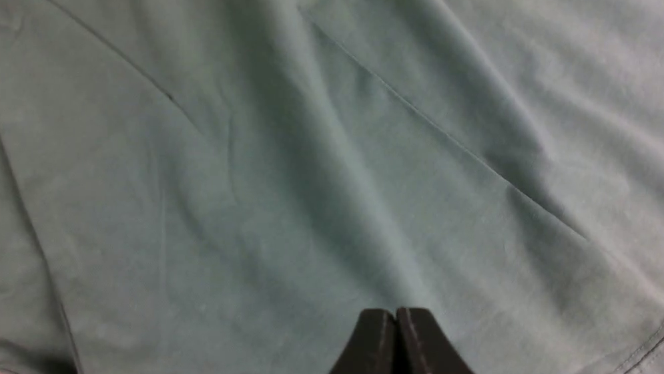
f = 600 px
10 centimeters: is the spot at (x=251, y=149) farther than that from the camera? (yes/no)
Yes.

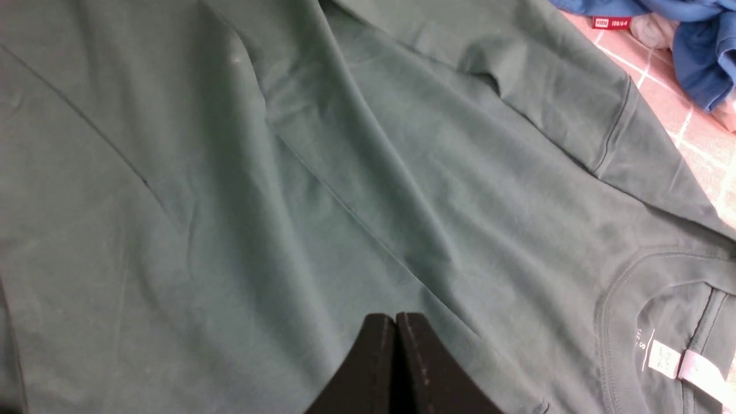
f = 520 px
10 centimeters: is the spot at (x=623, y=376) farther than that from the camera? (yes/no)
Yes.

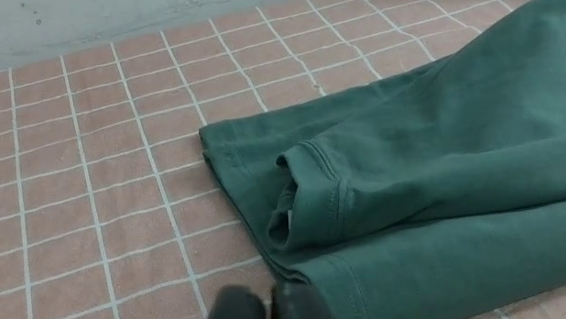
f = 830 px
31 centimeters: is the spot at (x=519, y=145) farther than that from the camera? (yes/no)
Yes.

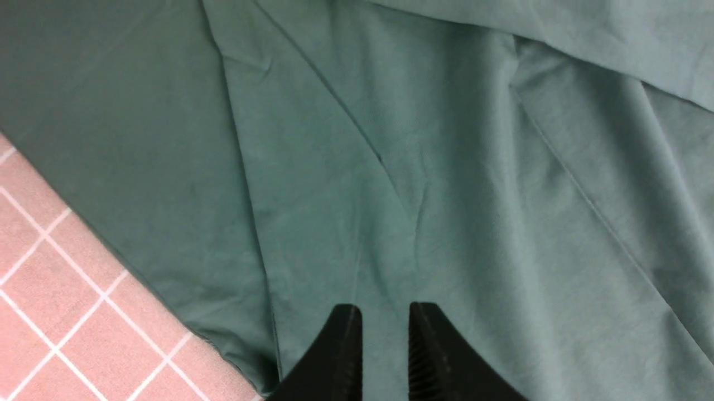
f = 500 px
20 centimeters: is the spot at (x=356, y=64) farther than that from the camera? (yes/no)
Yes.

